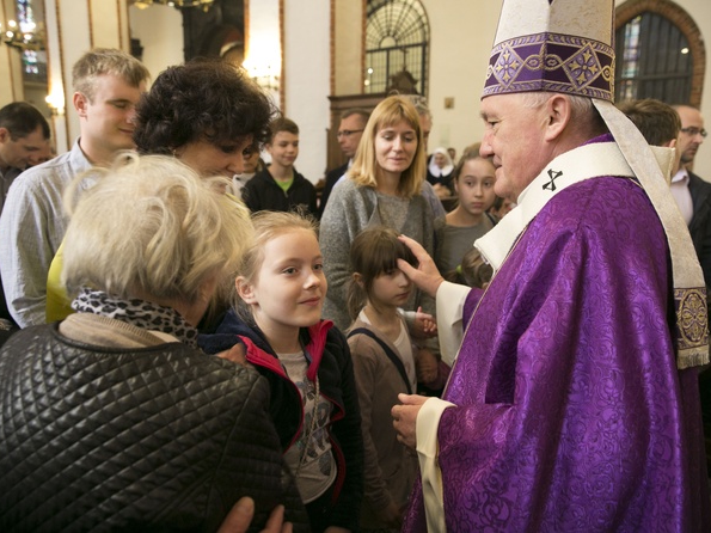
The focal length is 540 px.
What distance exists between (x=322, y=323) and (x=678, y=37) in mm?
11143

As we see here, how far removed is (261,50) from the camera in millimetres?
7098

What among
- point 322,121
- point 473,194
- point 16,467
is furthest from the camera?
point 322,121

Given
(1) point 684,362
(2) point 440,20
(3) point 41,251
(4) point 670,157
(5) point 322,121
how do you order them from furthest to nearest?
(2) point 440,20, (5) point 322,121, (3) point 41,251, (4) point 670,157, (1) point 684,362

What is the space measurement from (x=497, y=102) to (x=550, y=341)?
0.67 metres

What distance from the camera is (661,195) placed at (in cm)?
123

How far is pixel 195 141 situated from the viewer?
146 centimetres

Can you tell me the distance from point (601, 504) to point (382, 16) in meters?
14.2

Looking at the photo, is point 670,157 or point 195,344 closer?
point 195,344

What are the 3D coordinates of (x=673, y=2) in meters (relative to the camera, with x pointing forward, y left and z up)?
(9.67, -5.66, 4.70)

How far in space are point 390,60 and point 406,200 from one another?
12.0m

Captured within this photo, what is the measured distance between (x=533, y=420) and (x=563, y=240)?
384 millimetres

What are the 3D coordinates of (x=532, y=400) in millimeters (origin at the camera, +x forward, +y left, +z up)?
(1066, -348, -265)

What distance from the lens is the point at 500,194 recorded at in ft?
4.83

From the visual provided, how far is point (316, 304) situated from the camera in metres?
1.44

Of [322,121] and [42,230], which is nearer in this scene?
[42,230]

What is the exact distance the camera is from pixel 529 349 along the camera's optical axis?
110 cm

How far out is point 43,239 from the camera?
1807 mm

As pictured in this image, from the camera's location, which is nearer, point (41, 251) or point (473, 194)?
point (41, 251)

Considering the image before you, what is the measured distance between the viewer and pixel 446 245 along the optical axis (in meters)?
2.81

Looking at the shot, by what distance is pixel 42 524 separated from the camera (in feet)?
2.47

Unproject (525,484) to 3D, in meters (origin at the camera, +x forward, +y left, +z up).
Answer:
(1.06, -0.33, -0.43)

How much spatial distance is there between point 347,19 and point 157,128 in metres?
5.88
